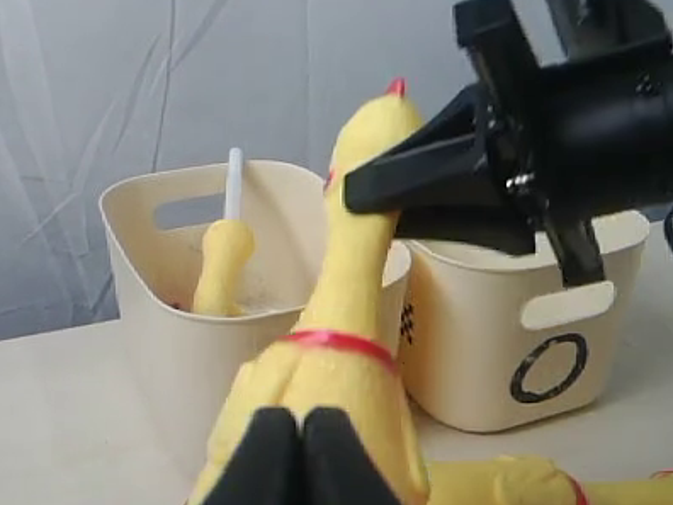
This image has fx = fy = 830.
Check whether the surface at <458, 425> lies at a greater depth than the surface at <157, 356>. (yes/no)
Answer:
yes
Check whether the surface at <279, 39> lies at a greater depth than the surface at <585, 431>. (yes/no)
Answer:
yes
Check whether the surface at <665, 67> lies at a greater depth than the surface at <84, 369>. (yes/no)
Answer:
no
What is the distance between the camera and the surface at <441, 305> in mm? Leave out the unit.
Answer:
577
Find the real distance, not the image one, between the surface at <441, 305> and the surface at <585, 431>. Report lengths in mm. Leave out the unit.
Answer:
156
